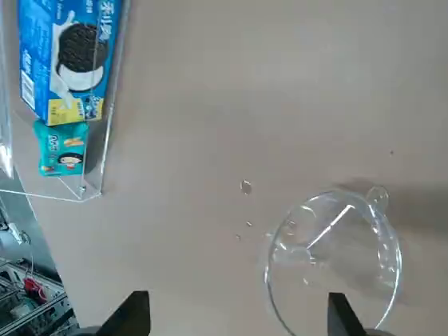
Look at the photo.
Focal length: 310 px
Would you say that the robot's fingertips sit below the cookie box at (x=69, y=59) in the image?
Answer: yes
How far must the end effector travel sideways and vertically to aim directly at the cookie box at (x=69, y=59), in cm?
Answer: left: 18.1cm, then up: 16.6cm
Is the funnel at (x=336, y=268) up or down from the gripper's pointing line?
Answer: down
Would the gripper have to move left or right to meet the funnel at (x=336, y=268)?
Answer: right
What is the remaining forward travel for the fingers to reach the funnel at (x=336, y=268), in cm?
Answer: 13.0cm
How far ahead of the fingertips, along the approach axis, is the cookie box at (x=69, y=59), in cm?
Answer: 16.8cm
